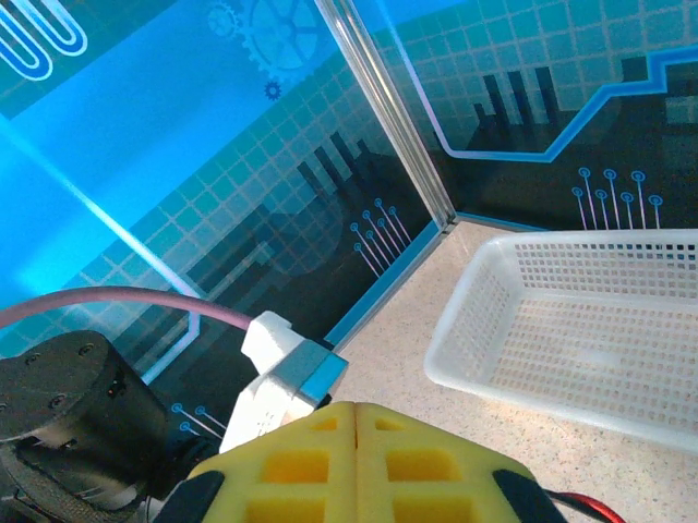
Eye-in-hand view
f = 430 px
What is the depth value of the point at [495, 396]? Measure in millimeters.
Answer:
479 mm
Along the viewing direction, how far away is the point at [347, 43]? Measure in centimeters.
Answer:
73.0 cm
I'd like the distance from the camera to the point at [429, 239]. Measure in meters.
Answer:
0.942 m
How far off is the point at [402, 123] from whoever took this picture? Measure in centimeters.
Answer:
82.7 cm
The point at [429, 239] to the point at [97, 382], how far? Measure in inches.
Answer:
32.2 in
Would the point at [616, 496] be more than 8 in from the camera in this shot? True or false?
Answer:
true
